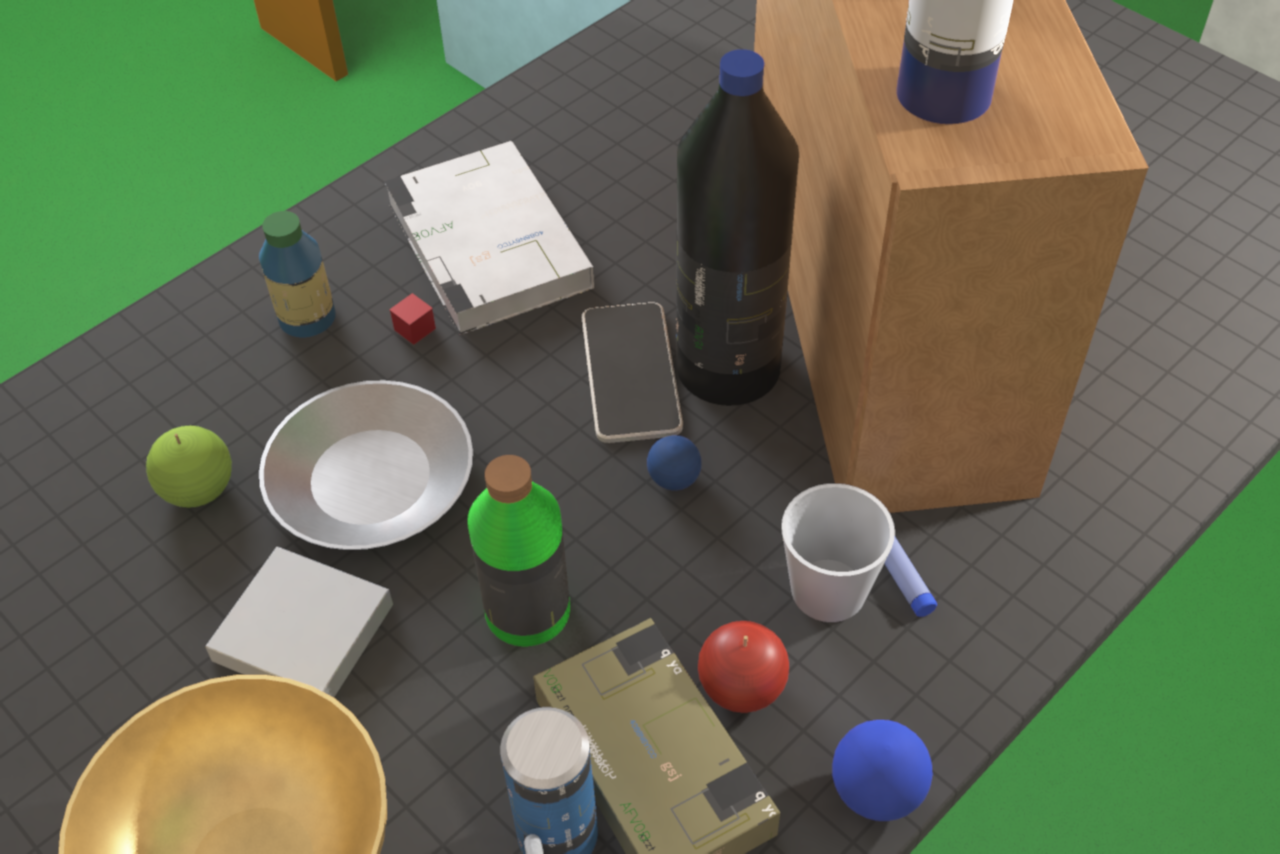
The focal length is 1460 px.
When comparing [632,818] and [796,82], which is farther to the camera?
[796,82]

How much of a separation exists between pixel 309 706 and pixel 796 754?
13.07 inches

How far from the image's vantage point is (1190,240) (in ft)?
4.327

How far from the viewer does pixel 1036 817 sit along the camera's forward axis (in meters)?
1.891

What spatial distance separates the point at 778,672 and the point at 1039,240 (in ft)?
1.097

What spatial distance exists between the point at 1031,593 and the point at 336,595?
0.514 metres

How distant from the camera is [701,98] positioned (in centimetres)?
145.7

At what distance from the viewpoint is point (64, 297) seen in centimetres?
250.9

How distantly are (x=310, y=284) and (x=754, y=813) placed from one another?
578 millimetres

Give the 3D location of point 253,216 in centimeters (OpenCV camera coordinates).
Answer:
(-69.4, -37.8, 262.8)

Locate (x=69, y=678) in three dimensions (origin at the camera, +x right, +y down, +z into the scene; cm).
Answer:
(-41.2, 18.2, 105.7)

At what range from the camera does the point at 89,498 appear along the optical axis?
3.801 ft

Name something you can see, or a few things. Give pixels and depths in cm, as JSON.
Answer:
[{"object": "ball", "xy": [674, 463], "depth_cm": 112.2}, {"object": "box", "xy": [658, 750], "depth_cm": 97.4}]

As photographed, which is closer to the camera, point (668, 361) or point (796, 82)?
point (796, 82)

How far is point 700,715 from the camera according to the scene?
0.989m

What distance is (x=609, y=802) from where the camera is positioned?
3.121 ft

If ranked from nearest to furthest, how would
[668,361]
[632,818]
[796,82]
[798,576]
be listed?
[632,818]
[798,576]
[796,82]
[668,361]

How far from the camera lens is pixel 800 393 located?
121.4 centimetres
